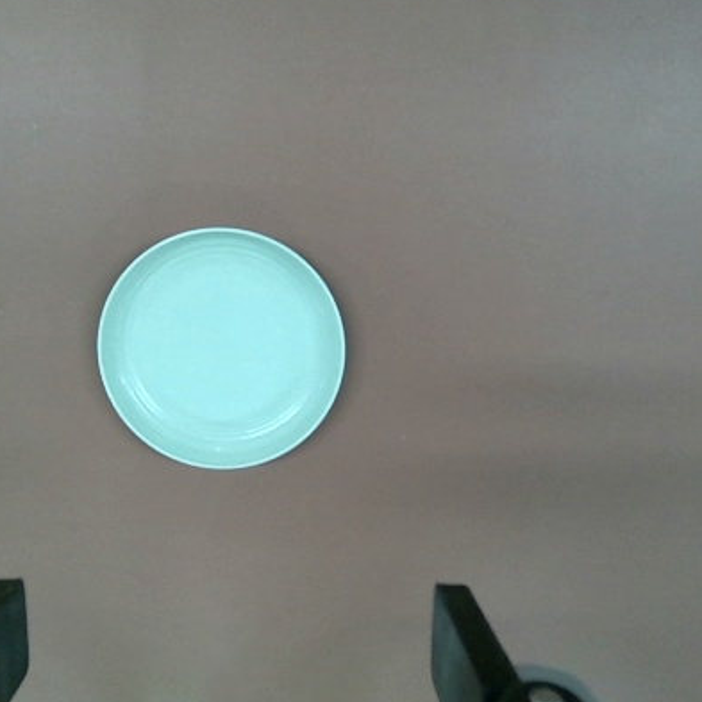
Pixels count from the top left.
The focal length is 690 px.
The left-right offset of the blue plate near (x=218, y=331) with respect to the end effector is 3.7 cm to the left.
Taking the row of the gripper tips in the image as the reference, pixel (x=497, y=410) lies above it.
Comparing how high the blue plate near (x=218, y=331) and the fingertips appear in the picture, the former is higher.
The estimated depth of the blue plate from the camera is 57.2 cm.
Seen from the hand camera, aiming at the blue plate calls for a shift up.
